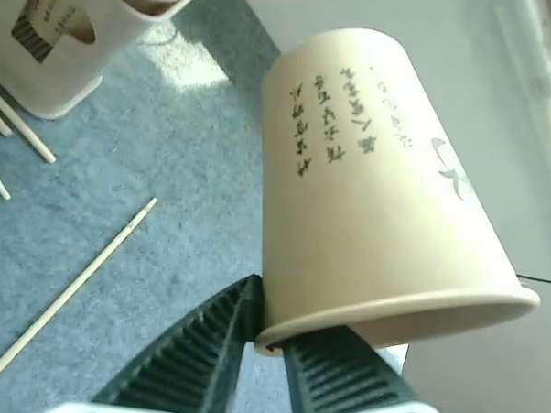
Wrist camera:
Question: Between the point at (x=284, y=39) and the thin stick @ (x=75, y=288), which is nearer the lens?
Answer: thin stick @ (x=75, y=288)

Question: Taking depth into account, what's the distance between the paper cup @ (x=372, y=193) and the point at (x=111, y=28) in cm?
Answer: 17.6

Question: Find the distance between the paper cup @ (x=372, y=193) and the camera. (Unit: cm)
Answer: 10.0

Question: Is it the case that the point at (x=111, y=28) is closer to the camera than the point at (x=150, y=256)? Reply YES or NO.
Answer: YES

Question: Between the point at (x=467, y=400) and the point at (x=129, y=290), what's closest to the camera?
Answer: point at (x=129, y=290)

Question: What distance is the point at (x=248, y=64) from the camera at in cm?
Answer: 47.9

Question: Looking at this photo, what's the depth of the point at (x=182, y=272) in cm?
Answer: 37.2

